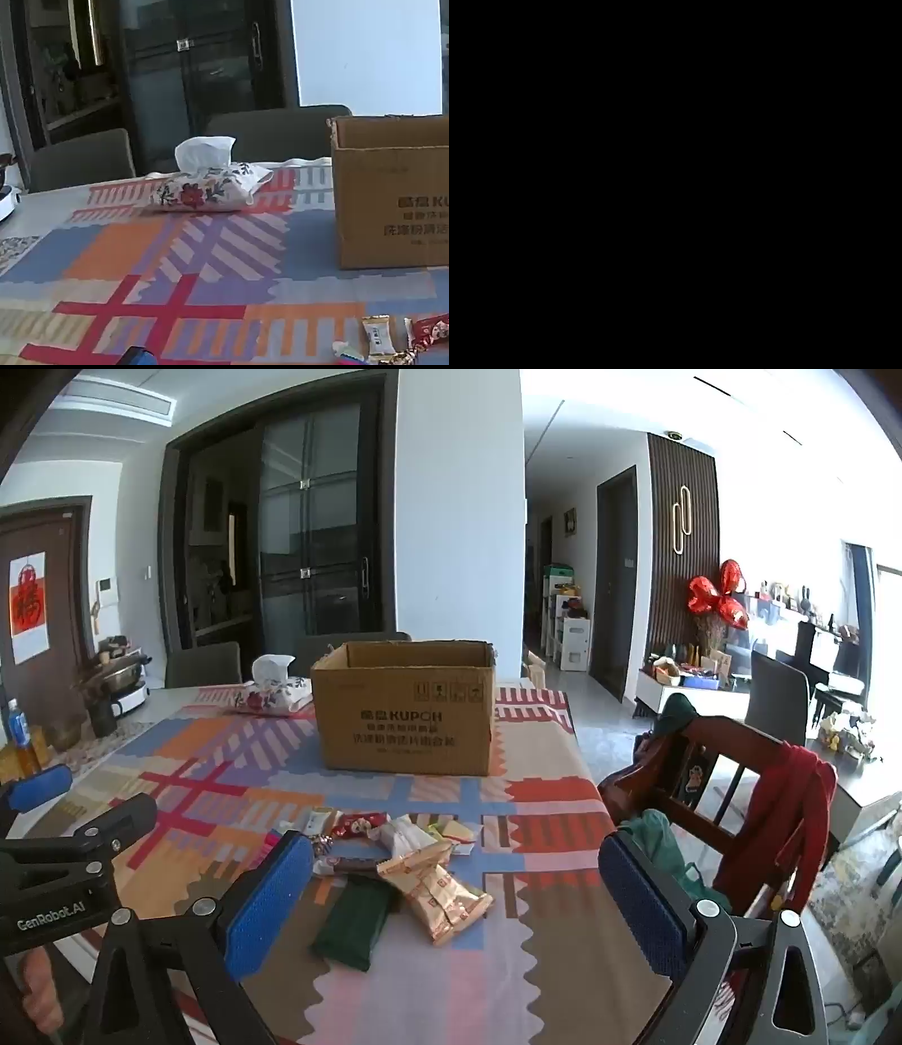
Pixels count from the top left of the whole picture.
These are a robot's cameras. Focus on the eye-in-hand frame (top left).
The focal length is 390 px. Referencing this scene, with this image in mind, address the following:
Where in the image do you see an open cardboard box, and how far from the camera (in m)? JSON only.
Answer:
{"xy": [431, 193], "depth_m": 0.368}

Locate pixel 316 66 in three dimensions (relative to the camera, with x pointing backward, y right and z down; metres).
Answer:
(-1.512, 0.352, -0.479)

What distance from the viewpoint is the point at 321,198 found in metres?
0.642

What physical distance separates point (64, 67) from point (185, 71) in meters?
1.951

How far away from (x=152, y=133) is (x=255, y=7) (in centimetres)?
77.3

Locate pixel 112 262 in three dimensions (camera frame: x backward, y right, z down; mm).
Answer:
(-575, -176, 114)

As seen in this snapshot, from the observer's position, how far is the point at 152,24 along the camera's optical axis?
5.658 ft

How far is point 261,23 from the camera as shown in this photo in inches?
62.63

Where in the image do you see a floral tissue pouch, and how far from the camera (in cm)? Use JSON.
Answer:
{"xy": [214, 182], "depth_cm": 65.9}

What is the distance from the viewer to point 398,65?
4.688 feet

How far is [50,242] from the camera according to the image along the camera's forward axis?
702 millimetres

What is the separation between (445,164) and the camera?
13.86 inches

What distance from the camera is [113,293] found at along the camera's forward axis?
0.490 m

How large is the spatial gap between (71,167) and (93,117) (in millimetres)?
1785

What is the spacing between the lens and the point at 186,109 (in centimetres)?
183.5

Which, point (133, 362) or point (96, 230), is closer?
point (133, 362)

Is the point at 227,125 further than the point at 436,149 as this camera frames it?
Yes

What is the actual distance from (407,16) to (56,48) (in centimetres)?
277.4

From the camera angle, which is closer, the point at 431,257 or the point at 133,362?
the point at 133,362
